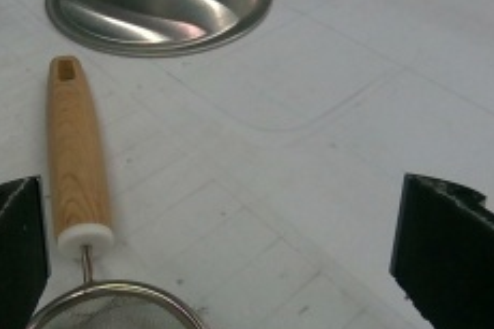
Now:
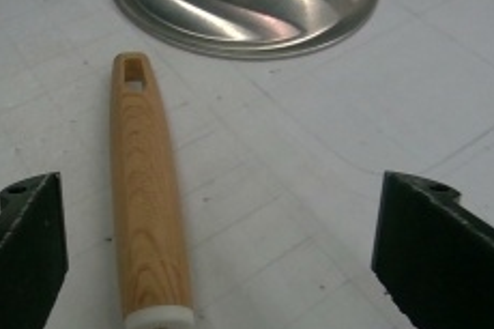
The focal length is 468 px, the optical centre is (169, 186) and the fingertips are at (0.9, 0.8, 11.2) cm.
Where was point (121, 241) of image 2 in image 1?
[54, 190]
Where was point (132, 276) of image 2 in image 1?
[61, 208]
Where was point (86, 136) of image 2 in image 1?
[29, 123]
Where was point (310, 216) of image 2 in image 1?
[213, 164]
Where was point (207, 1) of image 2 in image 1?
[128, 14]
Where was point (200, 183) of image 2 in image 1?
[123, 149]
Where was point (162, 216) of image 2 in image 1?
[85, 163]
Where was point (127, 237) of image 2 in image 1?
[57, 182]
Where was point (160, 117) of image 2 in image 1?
[89, 104]
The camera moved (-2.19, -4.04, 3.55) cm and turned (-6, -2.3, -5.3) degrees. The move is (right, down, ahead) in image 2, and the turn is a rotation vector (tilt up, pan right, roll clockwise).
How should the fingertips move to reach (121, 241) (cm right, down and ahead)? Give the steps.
Same point in image 1: (54, 190)
Lens distortion: small
With the camera's turn undone = (54, 190) rotated by (6, 2.3, 5.3) degrees = (76, 131)
Shift in y = 131 - 241 = -110 px
Pixels from centre = 131 - 186 = -55 px
Depth = (focal length * move down - pixels from centre * move ahead) / shift = (468 * (-4.04) - (-55) * 3.55) / (-110) = (-1890.72 - (-195.25)) / (-110) = -1695.47 / (-110) = 15.4 cm
Right of the camera = (x - centre x) * depth / focal length = (121 - 169) * 15.4 / 468 = -1.6 cm
Down from the camera = (y - centre y) * depth / focal length = (241 - 186) * 15.4 / 468 = 1.8 cm
Offset = (right, down, depth) - fingertips = (-1.6, 1.8, 15.4) - (0.9, 0.8, 11.2) = (-2.5, 1.0, 4.2) cm
Between the fingers? no
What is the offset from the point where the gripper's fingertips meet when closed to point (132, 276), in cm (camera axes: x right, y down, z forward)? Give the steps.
Same point in image 1: (61, 208)
Lens distortion: small
With the camera's turn undone = (61, 208) rotated by (6, 2.3, 5.3) degrees = (81, 150)
Shift in y = 150 - 276 = -126 px
Pixels from centre = 150 - 186 = -36 px
Depth = (focal length * move down - pixels from centre * move ahead) / shift = (468 * (-4.04) - (-36) * 3.55) / (-126) = (-1890.72 - (-127.8)) / (-126) = -1762.92 / (-126) = 14.0 cm
Right of the camera = (x - centre x) * depth / focal length = (132 - 169) * 14.0 / 468 = -1.1 cm
Down from the camera = (y - centre y) * depth / focal length = (276 - 186) * 14.0 / 468 = 2.7 cm
Offset = (right, down, depth) - fingertips = (-1.1, 2.7, 14.0) - (0.9, 0.8, 11.2) = (-2.0, 1.9, 2.8) cm
Between the fingers? no
